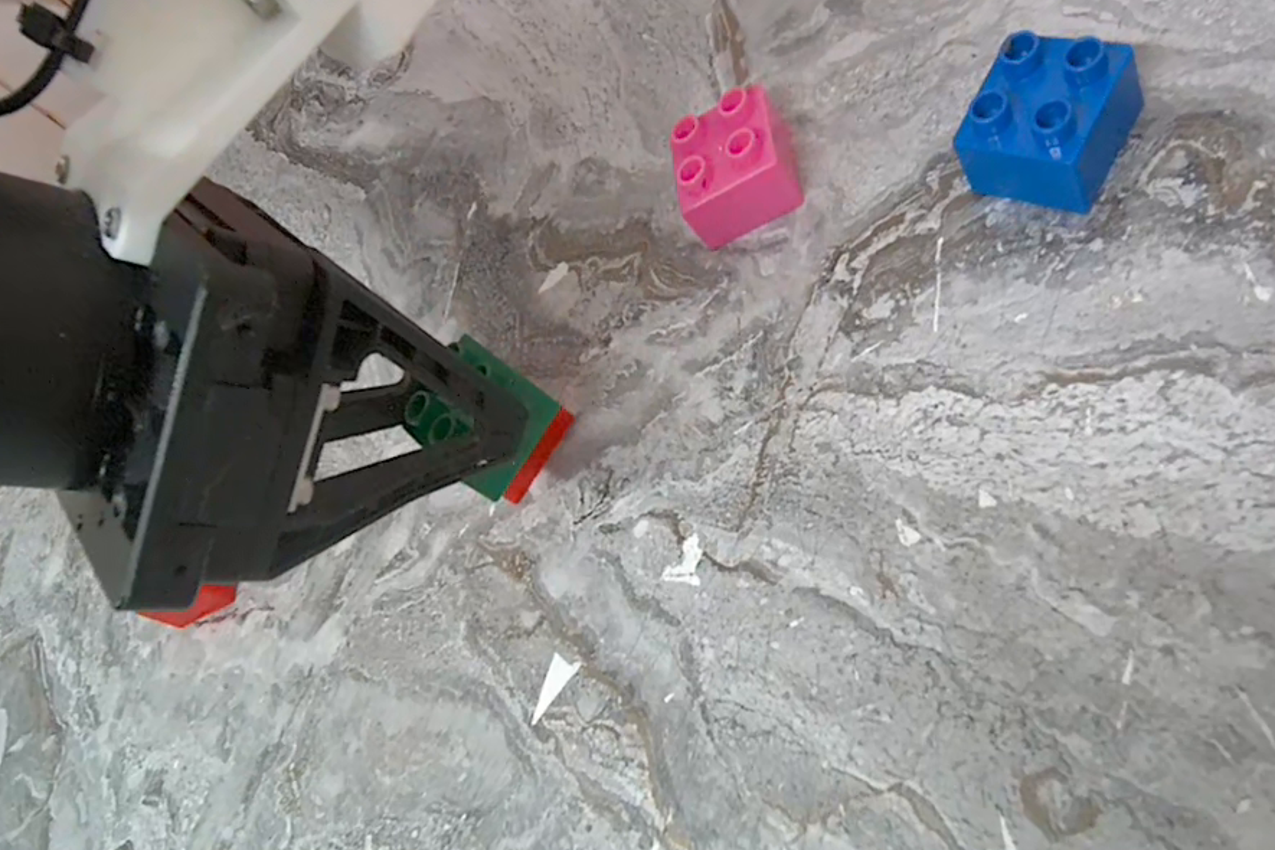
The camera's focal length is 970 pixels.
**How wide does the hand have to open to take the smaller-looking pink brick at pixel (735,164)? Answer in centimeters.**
About 3.6 cm across.

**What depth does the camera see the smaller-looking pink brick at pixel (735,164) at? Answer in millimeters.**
It's about 279 mm away.

